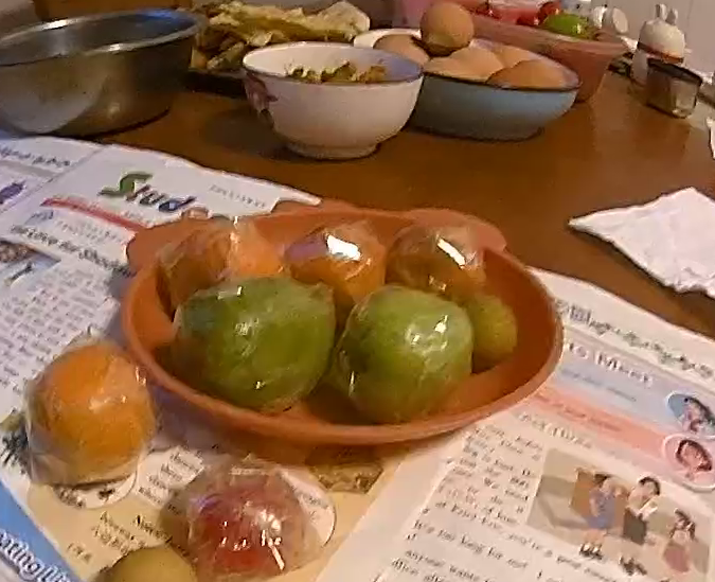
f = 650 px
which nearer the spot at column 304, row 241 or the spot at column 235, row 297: The spot at column 235, row 297.
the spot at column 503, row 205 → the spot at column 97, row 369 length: 10.9 inches.
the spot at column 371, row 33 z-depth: 21.3 inches.
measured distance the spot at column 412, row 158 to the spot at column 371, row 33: 7.0 inches.
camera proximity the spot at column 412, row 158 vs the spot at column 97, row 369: The spot at column 97, row 369.
